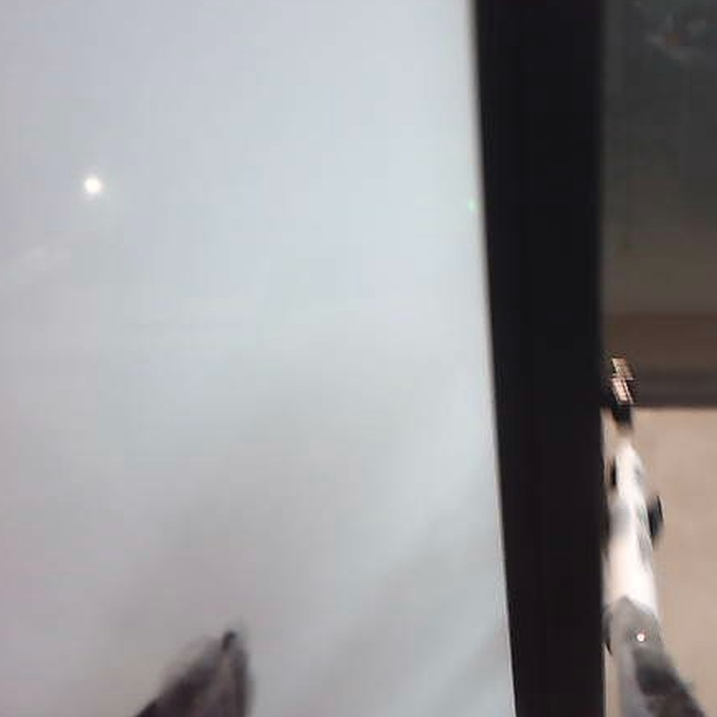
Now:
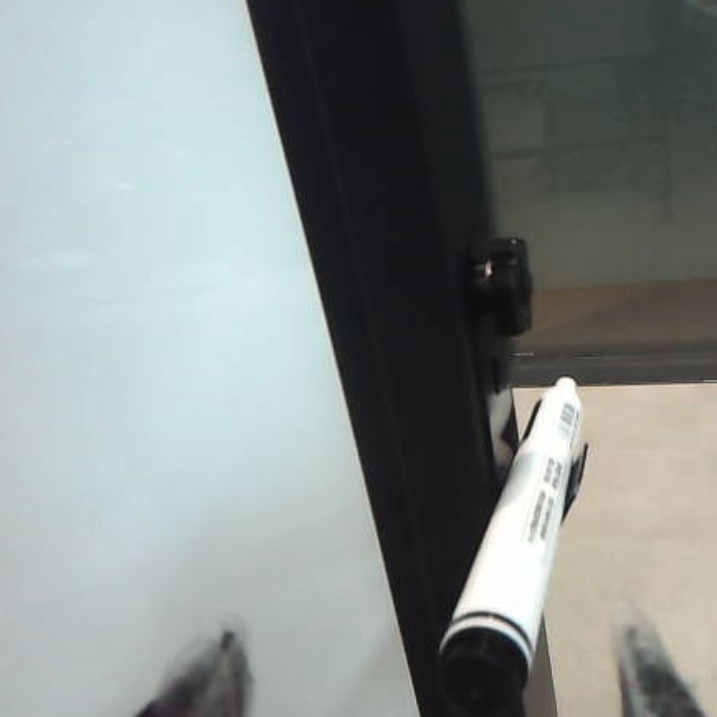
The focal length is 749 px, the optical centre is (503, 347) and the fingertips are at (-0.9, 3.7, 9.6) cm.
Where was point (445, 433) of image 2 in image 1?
[573, 488]
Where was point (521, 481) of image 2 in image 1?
[626, 524]
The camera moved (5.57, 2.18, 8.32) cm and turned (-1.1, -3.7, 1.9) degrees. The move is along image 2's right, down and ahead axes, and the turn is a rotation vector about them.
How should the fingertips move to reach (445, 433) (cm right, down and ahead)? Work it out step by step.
In image 1: (573, 488)
Lens distortion: small
Without the rotation = (573, 488) rotated by (1.1, 3.7, -1.9) degrees = (626, 471)
Disparity in x = 626 - 445 = 181 px
Pixels from centre = 626 - 503 = 123 px
Depth = (focal length · move right - pixels from centre · move ahead) / disparity = (749 · 5.57 - 123 · 8.32) / 181 = (4171.93 - 1023.36) / 181 = 3148.57 / 181 = 17.4 cm
Right of the camera = (x - centre x) · depth / focal length = (445 - 503) · 17.4 / 749 = -1.3 cm
Down from the camera = (y - centre y) · depth / focal length = (433 - 347) · 17.4 / 749 = 2.0 cm
From the fingertips = (right, down, depth) - fingertips = (-1.3, 2.0, 17.4) - (-0.9, 3.7, 9.6) = (-0.4, -1.7, 7.8) cm
Between the fingers? no
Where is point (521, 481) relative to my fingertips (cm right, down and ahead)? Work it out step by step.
In image 1: (626, 524)
Lens distortion: small
Without the rotation = (626, 524) rotated by (1.1, 3.7, -1.9) degrees = (681, 506)
Disparity in x = 681 - 521 = 160 px
Pixels from centre = 681 - 503 = 178 px
Depth = (focal length · move right - pixels from centre · move ahead) / disparity = (749 · 5.57 - 178 · 8.32) / 160 = (4171.93 - 1480.96) / 160 = 2690.97 / 160 = 16.8 cm
Right of the camera = (x - centre x) · depth / focal length = (521 - 503) · 16.8 / 749 = 0.4 cm
Down from the camera = (y - centre y) · depth / focal length = (481 - 347) · 16.8 / 749 = 3.0 cm
From the fingertips = (right, down, depth) - fingertips = (0.4, 3.0, 16.8) - (-0.9, 3.7, 9.6) = (1.3, -0.7, 7.2) cm
Between the fingers? no
